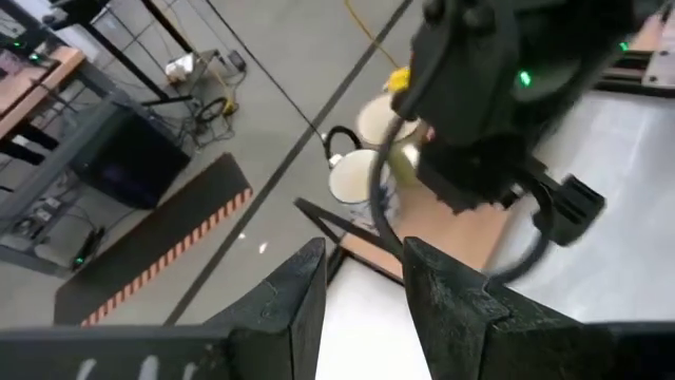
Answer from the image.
By my estimate, the spot at <587, 139> is 0.5m from the camera.
As for the spot at <410, 153> and the spot at <4, 173>, the farther away is the spot at <4, 173>.
The depth at the spot at <276, 168> is 2.0m.
Comparing the spot at <546, 200> and the spot at <347, 82>, the more distant object is the spot at <347, 82>.
The spot at <112, 278> lies at roughly 2.1m from the camera.
